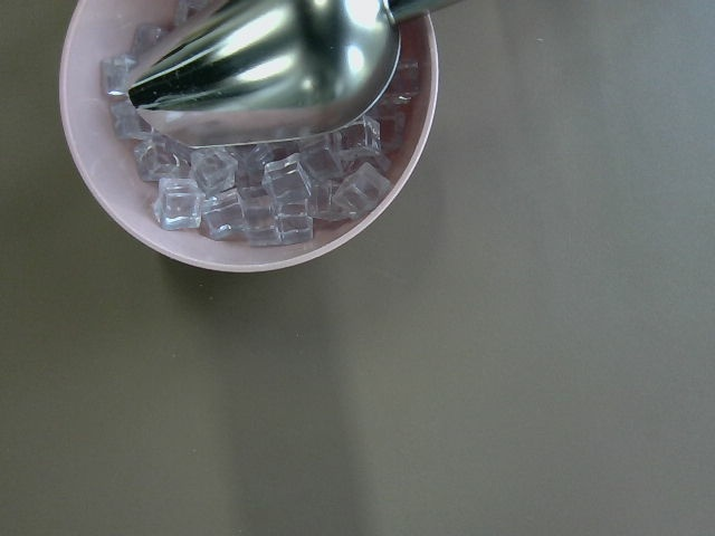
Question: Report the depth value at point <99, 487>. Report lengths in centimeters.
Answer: 37.4 cm

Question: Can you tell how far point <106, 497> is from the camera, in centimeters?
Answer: 37.3 cm

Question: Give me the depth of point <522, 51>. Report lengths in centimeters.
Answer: 35.7 cm

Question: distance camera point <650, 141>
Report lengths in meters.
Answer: 0.350 m

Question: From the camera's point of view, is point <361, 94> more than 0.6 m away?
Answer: no

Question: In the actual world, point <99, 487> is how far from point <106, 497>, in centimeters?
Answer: 0.9 cm

